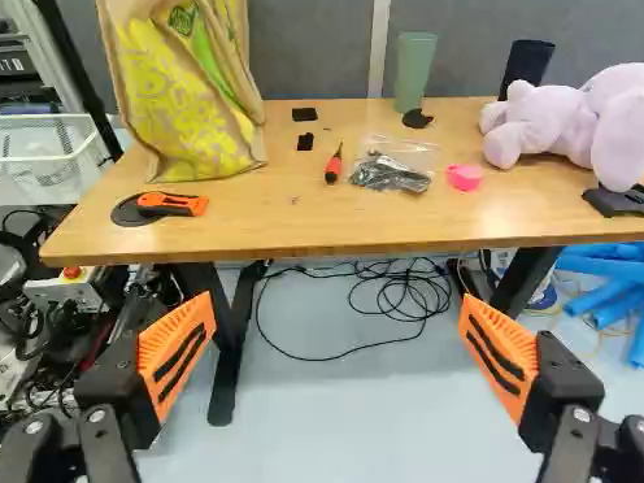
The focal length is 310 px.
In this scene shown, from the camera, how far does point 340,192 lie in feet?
1.714

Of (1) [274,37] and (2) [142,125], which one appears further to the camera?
(1) [274,37]

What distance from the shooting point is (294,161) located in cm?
60.6

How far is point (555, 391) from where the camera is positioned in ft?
0.354

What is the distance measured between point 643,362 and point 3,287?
1665 millimetres

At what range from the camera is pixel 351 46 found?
820 millimetres

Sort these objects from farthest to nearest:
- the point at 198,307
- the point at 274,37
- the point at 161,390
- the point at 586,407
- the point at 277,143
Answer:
the point at 274,37, the point at 277,143, the point at 198,307, the point at 161,390, the point at 586,407

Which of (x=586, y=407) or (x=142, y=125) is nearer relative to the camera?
(x=586, y=407)

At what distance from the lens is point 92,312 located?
687 mm

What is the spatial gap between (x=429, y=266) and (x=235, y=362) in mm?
801

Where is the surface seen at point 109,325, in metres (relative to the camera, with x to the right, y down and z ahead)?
(-0.446, 0.177, 0.676)

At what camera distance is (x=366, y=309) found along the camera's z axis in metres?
1.107

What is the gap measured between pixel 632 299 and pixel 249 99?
1.343 m

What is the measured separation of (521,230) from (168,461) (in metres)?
0.939

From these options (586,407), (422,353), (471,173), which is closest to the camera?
(586,407)

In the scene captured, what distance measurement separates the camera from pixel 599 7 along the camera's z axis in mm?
793

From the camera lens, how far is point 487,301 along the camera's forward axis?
3.440 ft

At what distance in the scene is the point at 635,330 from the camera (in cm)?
98.0

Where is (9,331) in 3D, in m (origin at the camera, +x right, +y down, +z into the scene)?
(-0.567, 0.164, 0.581)

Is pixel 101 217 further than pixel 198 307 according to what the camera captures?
Yes

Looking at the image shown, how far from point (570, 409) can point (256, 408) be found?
910 millimetres

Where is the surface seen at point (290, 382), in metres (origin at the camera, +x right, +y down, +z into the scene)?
(-0.093, 0.415, 0.926)

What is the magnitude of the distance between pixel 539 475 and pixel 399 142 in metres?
0.639
